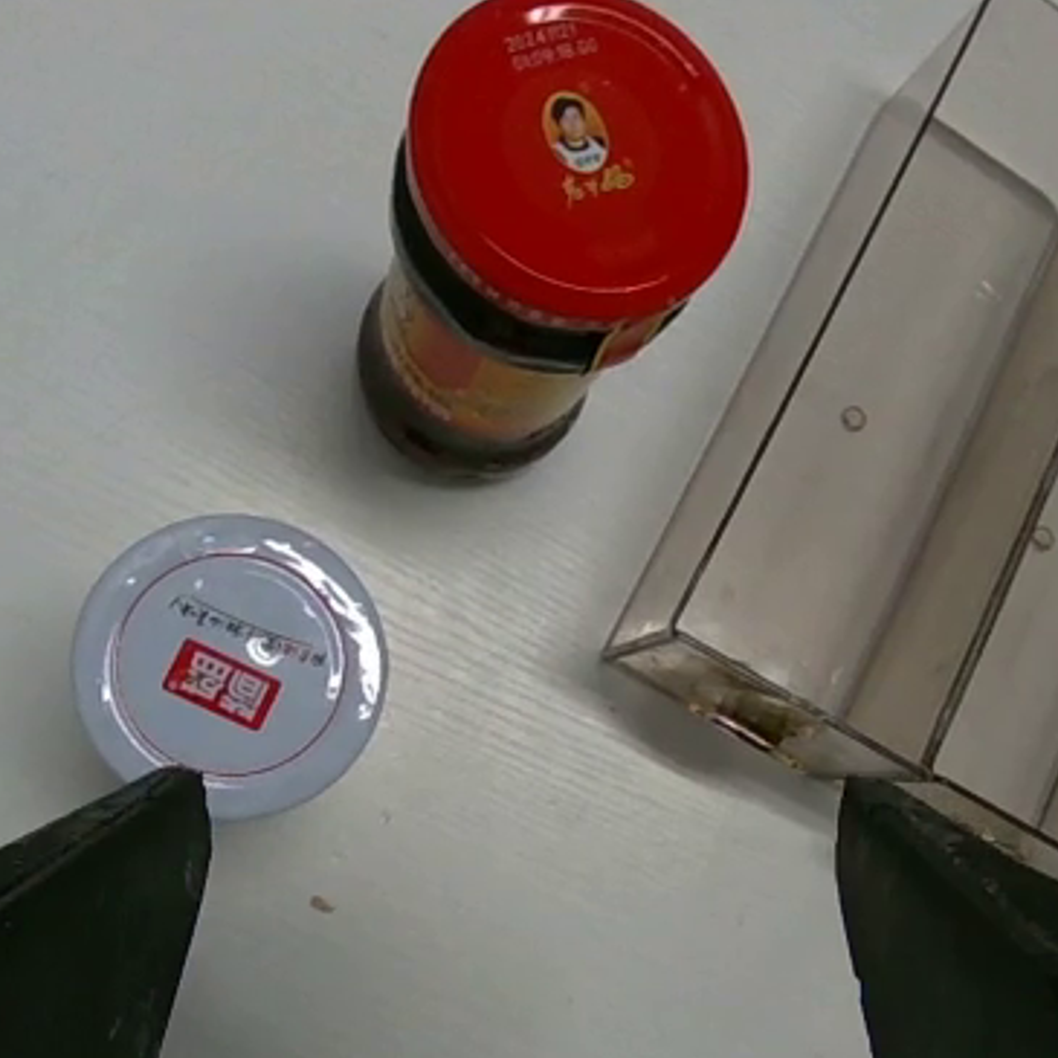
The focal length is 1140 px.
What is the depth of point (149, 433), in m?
0.315
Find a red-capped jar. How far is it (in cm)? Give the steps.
Pixel: (569, 172)
Edge pixels: (393, 197), (708, 276)
Span in pixels = sqrt((708 - 393)**2 + (276 - 197)**2) = 325 px
True span ~ 6.1 cm
Distance = focal length * true span / span in pixels = 1140 * 6.1 / 325 = 21.4 cm
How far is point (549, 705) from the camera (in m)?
0.338
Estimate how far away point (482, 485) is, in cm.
33.8
